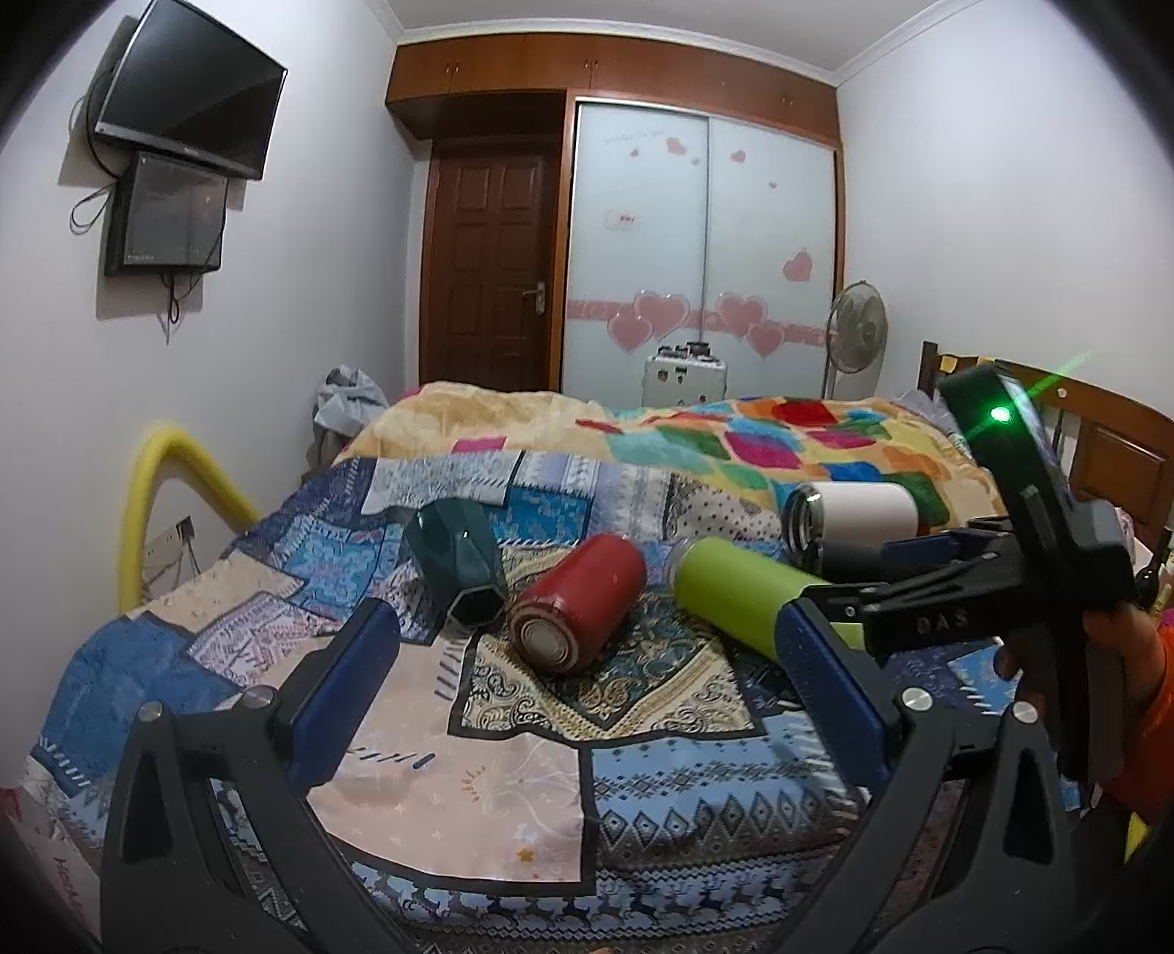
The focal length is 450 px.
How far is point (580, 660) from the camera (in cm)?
25.0
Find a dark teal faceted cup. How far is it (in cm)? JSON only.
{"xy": [456, 561], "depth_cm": 30.1}
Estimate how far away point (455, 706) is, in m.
0.227
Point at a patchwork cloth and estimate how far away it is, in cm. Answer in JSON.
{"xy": [507, 742], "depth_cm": 20.4}
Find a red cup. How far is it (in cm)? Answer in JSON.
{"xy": [577, 605], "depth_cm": 25.6}
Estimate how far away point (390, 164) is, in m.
1.955
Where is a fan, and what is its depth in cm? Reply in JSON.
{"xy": [855, 330], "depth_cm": 163.7}
